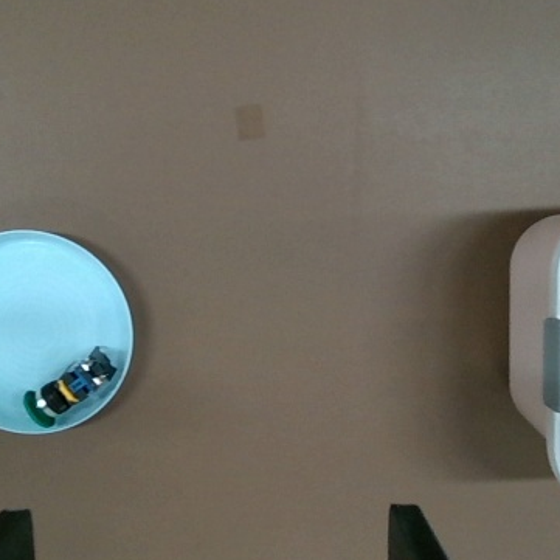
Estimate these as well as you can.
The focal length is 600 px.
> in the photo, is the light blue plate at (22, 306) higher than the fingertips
Yep.
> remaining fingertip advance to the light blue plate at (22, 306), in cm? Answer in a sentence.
In the pointing direction, the distance still to close between the jaws and the light blue plate at (22, 306) is 38.3 cm.
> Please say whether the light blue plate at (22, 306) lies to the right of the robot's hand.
nope
